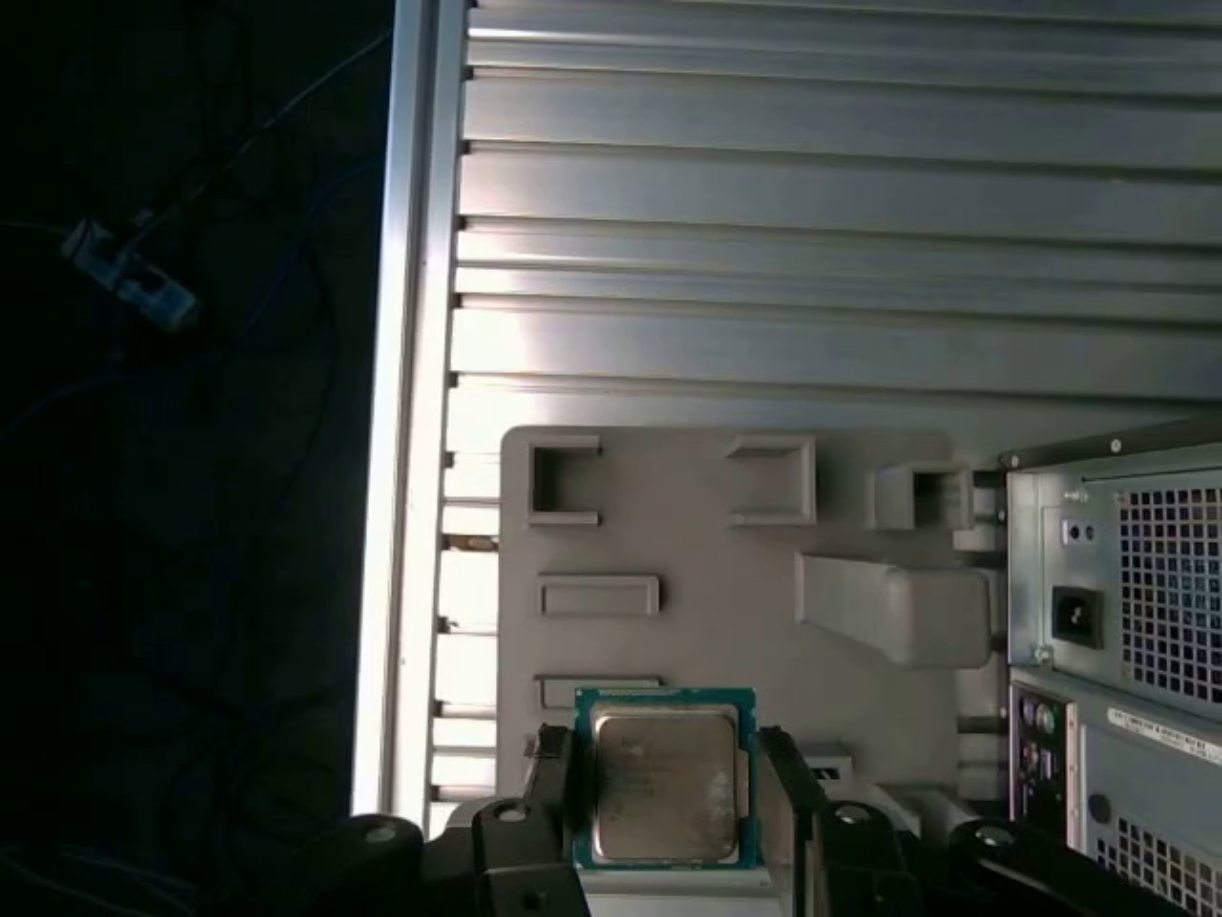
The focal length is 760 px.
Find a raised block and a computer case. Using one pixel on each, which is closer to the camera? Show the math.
Raised block: pixel (894, 606), depth ≈ 22.4 cm
Computer case: pixel (1127, 633), depth ≈ 29.8 cm
Compare the depths: 22.4 < 29.8
Closer to the camera: raised block
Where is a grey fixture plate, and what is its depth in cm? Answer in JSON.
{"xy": [728, 574], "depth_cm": 35.9}
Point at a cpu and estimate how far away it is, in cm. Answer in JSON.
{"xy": [665, 782], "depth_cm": 15.2}
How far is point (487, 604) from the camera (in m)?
0.366
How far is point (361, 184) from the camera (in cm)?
123.5
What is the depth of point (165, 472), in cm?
117.9
